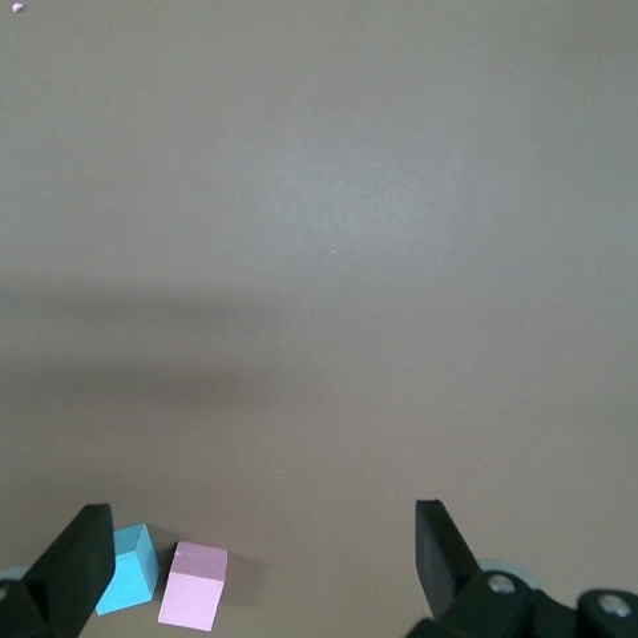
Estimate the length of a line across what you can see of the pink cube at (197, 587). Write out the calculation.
Physical span ≈ 6.0 cm
Opposite edges: (167, 579), (221, 594)
Span in pixels = √((221 - 167)² + (594 - 579)²) = 56 px
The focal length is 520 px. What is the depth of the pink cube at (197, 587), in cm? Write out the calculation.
Depth = focal length × physical span / span in pixels = 520 × 6.0 / 56 = 55.7 cm
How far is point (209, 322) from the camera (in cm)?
56.0
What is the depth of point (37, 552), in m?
0.59
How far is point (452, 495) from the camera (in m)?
0.61
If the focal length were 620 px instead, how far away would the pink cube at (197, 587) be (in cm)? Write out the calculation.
Depth = focal length × physical span / span in pixels = 620 × 6.0 / 56 = 66.4 cm
